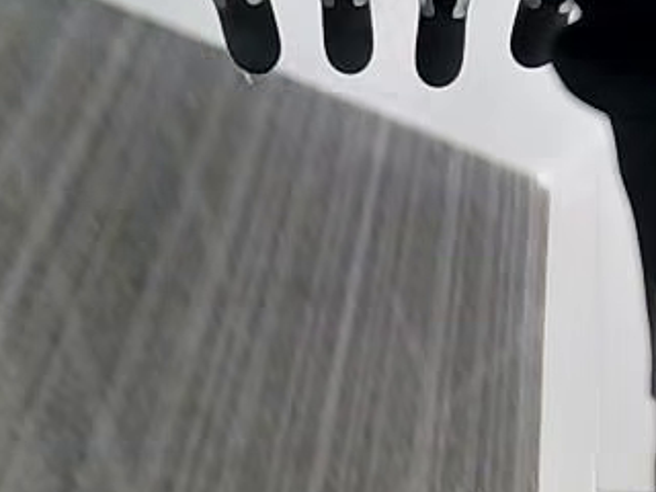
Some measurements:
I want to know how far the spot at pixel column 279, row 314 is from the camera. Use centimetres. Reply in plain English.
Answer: The spot at pixel column 279, row 314 lies at roughly 68.2 cm from the camera.
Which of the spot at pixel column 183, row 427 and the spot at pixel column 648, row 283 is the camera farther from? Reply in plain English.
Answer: In this photo, of the spot at pixel column 183, row 427 and the spot at pixel column 648, row 283, the more distant one is the spot at pixel column 183, row 427.
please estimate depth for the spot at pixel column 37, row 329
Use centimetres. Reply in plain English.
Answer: The spot at pixel column 37, row 329 appears at a camera distance of 61.2 cm.
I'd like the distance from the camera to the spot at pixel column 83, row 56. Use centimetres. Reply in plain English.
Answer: The depth of the spot at pixel column 83, row 56 is 70.2 cm.
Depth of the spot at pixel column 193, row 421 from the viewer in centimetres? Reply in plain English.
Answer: The camera depth at the spot at pixel column 193, row 421 is 62.7 cm.
